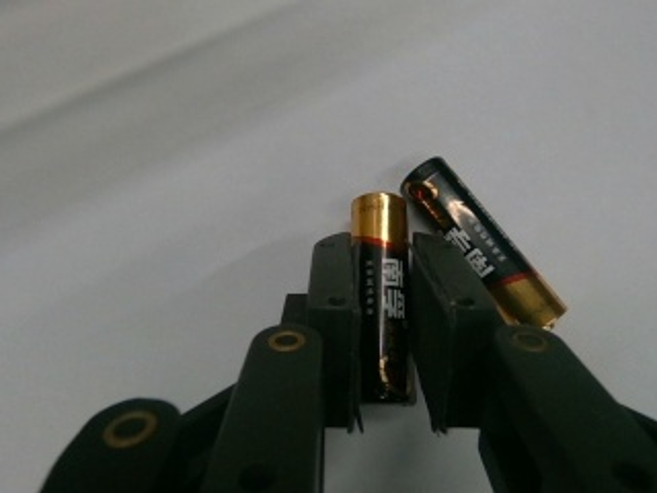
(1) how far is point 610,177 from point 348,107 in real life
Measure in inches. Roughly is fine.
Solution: Roughly 3 inches
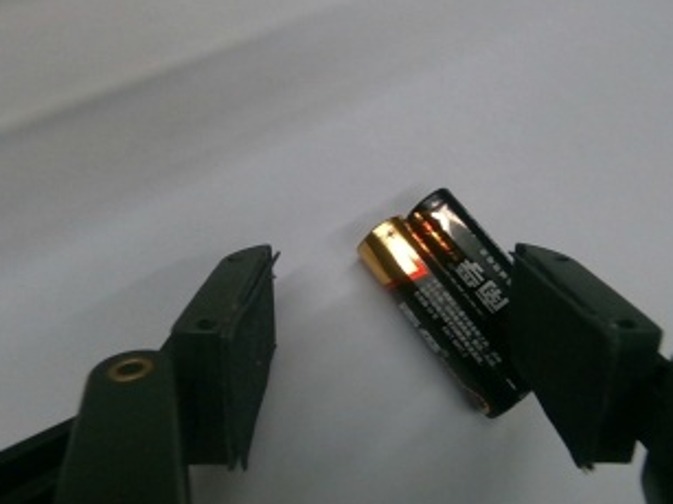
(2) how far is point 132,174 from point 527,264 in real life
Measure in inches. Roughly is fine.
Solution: Roughly 4 inches
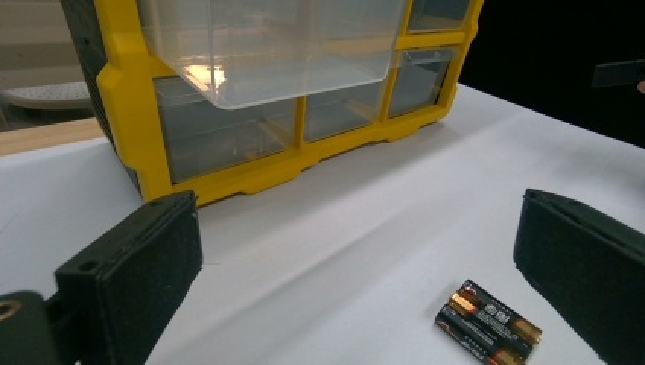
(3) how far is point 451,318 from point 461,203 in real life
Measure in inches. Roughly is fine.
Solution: Roughly 6 inches
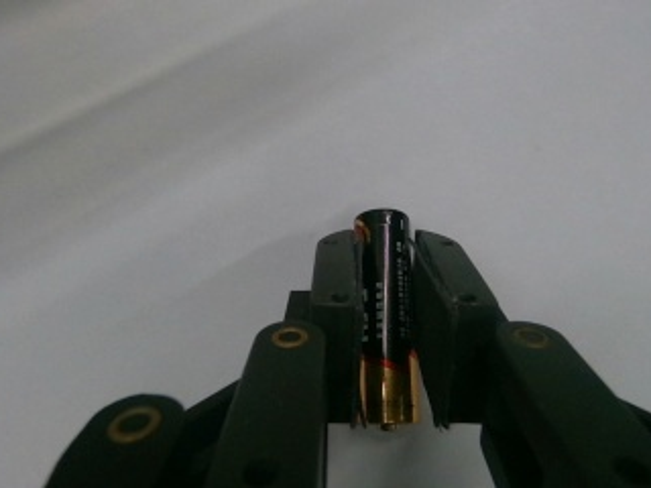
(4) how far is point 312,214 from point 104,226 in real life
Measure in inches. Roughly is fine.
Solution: Roughly 2 inches
